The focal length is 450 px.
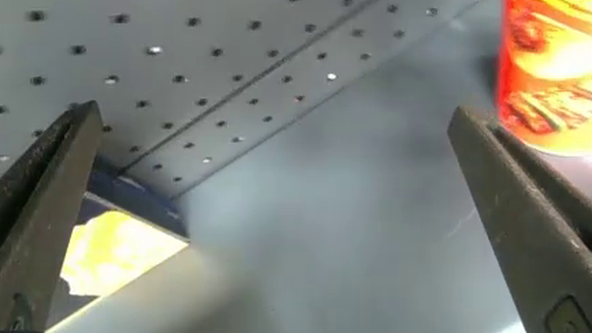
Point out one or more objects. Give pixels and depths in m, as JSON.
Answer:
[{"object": "yellow packet", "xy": [117, 251], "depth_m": 0.254}, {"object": "red can", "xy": [589, 15], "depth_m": 0.160}, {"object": "pegboard back panel", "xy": [76, 3], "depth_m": 0.171}]

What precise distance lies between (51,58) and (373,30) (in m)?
0.182

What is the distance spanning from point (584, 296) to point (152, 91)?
20.0cm

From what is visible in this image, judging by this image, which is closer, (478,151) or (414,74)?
(478,151)

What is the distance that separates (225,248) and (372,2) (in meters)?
0.170

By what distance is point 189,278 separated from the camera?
0.911 ft

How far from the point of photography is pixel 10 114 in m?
0.194

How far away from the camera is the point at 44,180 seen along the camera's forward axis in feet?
0.283

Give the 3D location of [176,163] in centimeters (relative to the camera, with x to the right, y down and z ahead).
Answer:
(-7.7, -0.2, 28.0)

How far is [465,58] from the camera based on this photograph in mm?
282

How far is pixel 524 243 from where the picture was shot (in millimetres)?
98

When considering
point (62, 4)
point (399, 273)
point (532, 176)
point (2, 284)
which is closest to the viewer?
point (2, 284)

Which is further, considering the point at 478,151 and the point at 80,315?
the point at 80,315

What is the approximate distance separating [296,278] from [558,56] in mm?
163

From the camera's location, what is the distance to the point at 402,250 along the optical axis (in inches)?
9.77

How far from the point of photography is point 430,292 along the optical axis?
0.773ft

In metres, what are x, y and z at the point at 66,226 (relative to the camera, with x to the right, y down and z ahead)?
(-0.052, 0.014, 0.096)

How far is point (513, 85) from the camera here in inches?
8.64
